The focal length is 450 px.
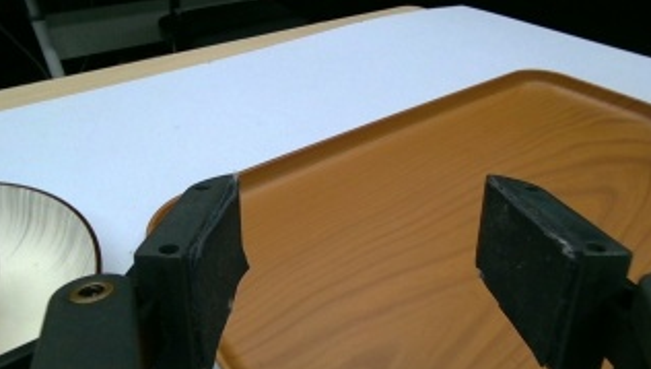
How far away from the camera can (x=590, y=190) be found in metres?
0.276

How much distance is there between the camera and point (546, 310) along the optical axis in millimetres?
80

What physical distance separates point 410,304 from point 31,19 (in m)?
1.653

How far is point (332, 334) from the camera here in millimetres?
188

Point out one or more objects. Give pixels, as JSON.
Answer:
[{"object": "tray", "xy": [472, 217]}]

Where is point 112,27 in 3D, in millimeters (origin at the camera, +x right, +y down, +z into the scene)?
(-718, -527, 1544)

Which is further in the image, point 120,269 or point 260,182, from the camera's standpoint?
point 260,182

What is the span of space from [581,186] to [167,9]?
5.179 feet

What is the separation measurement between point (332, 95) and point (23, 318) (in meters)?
0.276

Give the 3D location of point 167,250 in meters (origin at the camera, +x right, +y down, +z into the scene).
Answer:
(-0.027, 0.011, 0.077)

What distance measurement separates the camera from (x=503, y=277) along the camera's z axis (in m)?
0.096

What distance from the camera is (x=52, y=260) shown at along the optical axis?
21.4 centimetres

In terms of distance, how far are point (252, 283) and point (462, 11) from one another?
0.540 m

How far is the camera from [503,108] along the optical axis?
0.372 m

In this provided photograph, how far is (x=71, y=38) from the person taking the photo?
1493mm

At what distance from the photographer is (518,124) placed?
347 mm

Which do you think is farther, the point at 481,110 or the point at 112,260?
the point at 481,110

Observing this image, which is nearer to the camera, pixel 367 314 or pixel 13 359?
pixel 13 359
